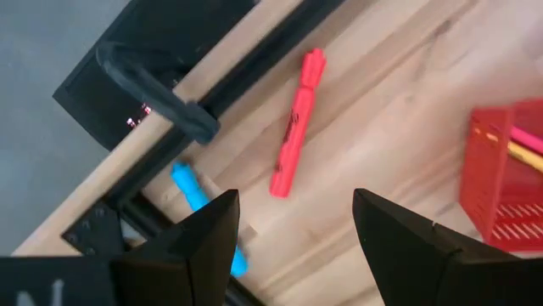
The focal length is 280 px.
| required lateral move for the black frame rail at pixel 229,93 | left |
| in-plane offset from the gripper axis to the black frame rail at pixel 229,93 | left: 0.045 metres, up: 0.027 metres |
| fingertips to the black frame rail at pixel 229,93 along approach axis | 0.122 metres |
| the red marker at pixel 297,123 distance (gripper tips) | 0.119 metres |
